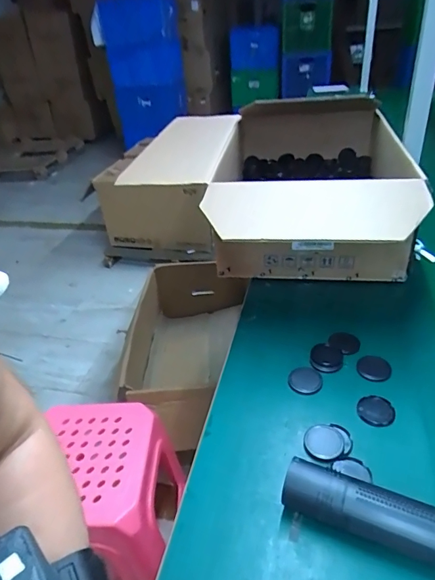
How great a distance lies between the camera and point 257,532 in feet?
1.54

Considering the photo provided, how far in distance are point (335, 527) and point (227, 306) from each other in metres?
1.27

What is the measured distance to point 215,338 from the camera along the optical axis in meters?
1.62

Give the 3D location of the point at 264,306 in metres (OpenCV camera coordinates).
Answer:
(0.093, 0.033, 0.814)

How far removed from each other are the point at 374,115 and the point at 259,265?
2.115 feet

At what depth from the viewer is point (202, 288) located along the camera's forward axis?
1.72 meters

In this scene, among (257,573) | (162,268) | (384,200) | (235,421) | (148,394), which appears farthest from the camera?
(162,268)

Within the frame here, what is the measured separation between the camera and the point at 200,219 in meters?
2.20

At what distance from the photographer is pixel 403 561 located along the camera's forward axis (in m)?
0.43

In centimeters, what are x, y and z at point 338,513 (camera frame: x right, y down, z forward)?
(13.0, 24.0, 44.4)

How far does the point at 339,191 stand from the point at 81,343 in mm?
1538

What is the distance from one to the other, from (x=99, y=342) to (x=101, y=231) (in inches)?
43.67

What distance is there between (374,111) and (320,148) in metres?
0.18

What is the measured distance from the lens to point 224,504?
19.60 inches

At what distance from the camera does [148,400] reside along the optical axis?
1132mm

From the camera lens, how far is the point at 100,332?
197.9cm

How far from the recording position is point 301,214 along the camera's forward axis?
84.0 centimetres

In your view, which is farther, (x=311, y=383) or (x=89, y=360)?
(x=89, y=360)

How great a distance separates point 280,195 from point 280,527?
22.30 inches

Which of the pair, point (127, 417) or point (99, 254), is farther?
point (99, 254)

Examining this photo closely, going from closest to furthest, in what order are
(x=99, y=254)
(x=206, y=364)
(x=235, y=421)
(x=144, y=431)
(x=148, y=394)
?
1. (x=235, y=421)
2. (x=144, y=431)
3. (x=148, y=394)
4. (x=206, y=364)
5. (x=99, y=254)

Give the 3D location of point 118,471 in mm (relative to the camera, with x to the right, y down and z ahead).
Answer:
(-201, 369, 839)

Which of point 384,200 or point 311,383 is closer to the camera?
point 311,383
